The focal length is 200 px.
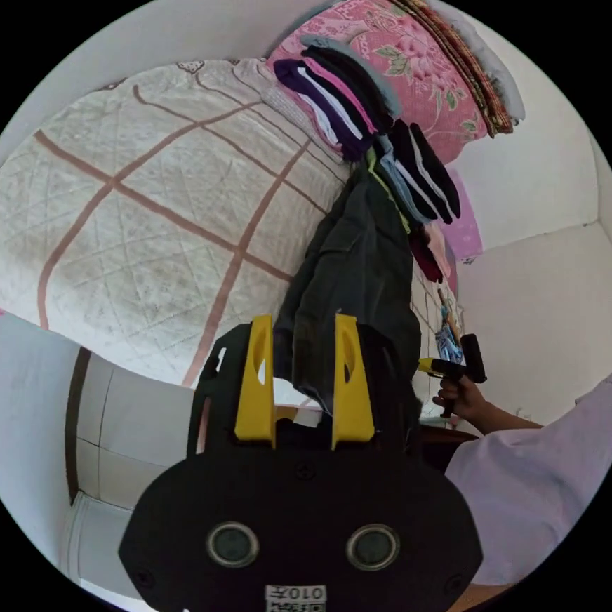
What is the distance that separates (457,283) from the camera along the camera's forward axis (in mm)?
1894

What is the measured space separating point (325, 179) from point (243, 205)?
1.038 feet

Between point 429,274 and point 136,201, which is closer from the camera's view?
point 136,201

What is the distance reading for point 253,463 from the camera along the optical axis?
44 mm

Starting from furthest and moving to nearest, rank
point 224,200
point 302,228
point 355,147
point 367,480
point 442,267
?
point 442,267
point 355,147
point 302,228
point 224,200
point 367,480

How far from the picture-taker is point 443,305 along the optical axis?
1151mm

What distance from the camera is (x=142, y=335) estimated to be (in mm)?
167

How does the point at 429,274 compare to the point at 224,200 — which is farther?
the point at 429,274

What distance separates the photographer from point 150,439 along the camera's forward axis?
0.64 metres

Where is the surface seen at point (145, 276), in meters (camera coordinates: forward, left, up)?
(0.176, 0.179, 0.037)

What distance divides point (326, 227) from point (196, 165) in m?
0.27

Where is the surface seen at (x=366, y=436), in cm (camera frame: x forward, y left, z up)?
(5.8, -2.2, -4.5)

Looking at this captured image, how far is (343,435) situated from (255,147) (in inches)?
19.85

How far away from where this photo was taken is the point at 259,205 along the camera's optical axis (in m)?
0.32

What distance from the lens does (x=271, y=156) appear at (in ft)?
1.22

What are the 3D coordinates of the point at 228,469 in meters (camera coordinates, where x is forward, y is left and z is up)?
(0.042, 0.022, -0.047)

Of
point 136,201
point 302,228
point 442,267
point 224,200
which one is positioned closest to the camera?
point 136,201

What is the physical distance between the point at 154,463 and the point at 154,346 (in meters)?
1.06

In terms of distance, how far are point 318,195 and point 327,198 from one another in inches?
1.40

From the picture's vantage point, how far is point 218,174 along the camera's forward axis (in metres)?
0.27

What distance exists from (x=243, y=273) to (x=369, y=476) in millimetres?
263

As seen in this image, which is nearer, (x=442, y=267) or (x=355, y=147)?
(x=355, y=147)

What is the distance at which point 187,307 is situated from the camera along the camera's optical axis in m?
0.20
